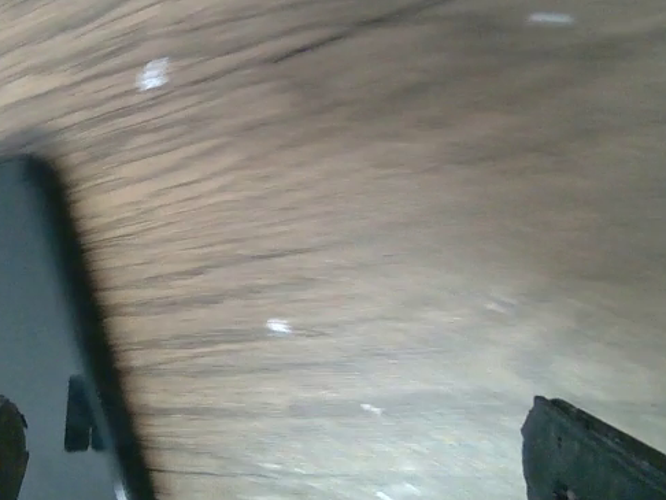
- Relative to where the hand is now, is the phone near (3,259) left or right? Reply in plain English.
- For the phone near (3,259), it's left.
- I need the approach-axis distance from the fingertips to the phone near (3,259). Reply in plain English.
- Roughly 9.6 cm ahead of the tips.
